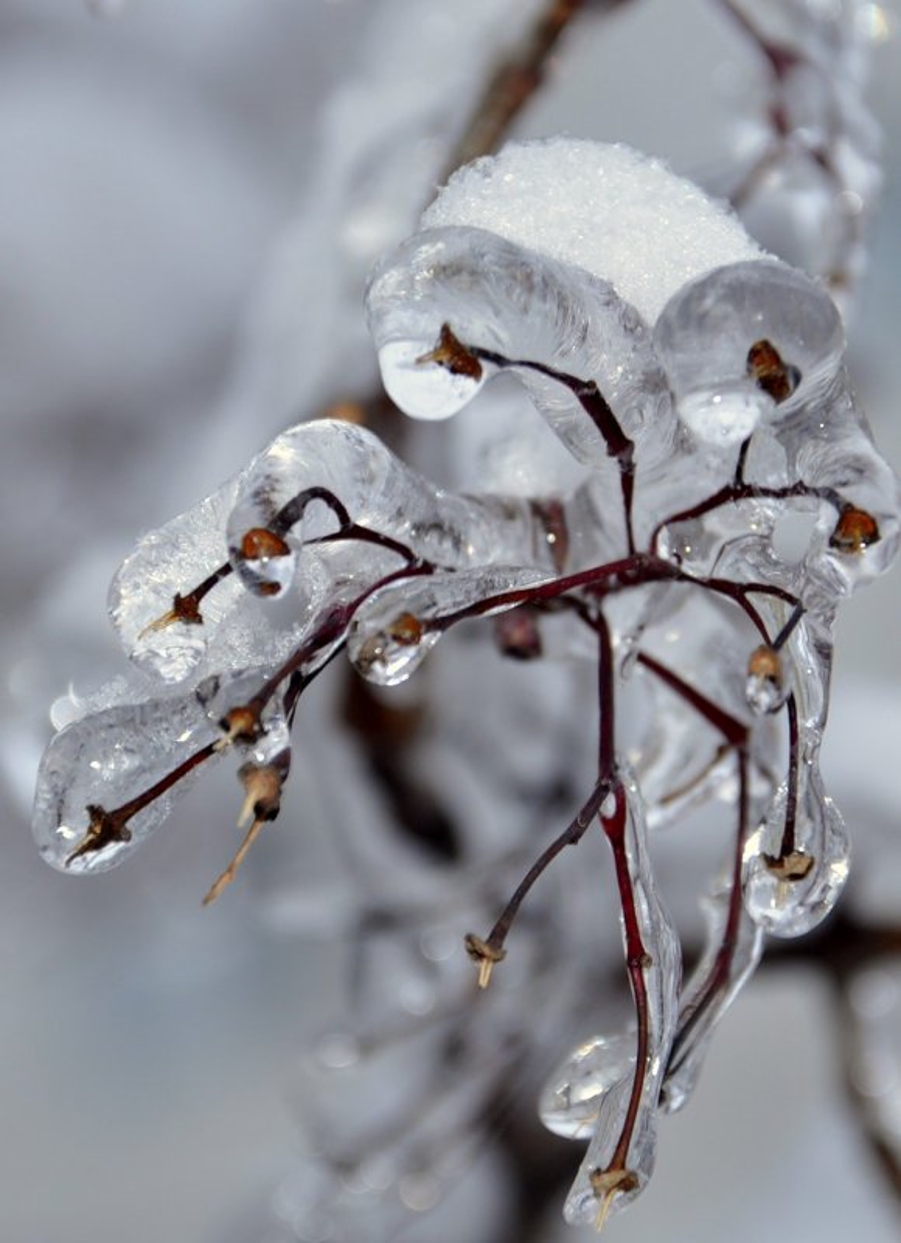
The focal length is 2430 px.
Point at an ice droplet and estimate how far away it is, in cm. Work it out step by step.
Location: (114, 779)
Endpoints: (41, 852), (193, 695)
Apparent size = √((193 - 41)² + (852 - 695)²) = 219 px
Real size ≈ 1.3 cm
Distance from the camera = focal length · real size / apparent size = 2430 · 1.3 / 219 = 14.4 cm
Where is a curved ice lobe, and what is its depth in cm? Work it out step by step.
Location: (620, 1099)
Endpoints: (598, 1223), (633, 779)
Apparent size = √((633 - 598)² + (1223 - 779)²) = 445 px
Real size ≈ 2.8 cm
Distance from the camera = focal length · real size / apparent size = 2430 · 2.8 / 445 = 15.3 cm
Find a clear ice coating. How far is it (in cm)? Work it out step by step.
Location: (424, 617)
Endpoints: (348, 656), (538, 571)
Apparent size = √((538 - 348)² + (656 - 571)²) = 208 px
Real size ≈ 1.3 cm
Distance from the camera = focal length · real size / apparent size = 2430 · 1.3 / 208 = 15.2 cm
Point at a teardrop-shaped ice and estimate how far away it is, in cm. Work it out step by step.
Location: (364, 504)
Endpoints: (236, 497), (535, 522)
Apparent size = √((535 - 236)² + (522 - 497)²) = 300 px
Real size ≈ 1.8 cm
Distance from the camera = focal length · real size / apparent size = 2430 · 1.8 / 300 = 14.6 cm
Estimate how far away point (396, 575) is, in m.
0.155
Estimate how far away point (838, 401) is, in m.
0.143
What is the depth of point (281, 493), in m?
0.143
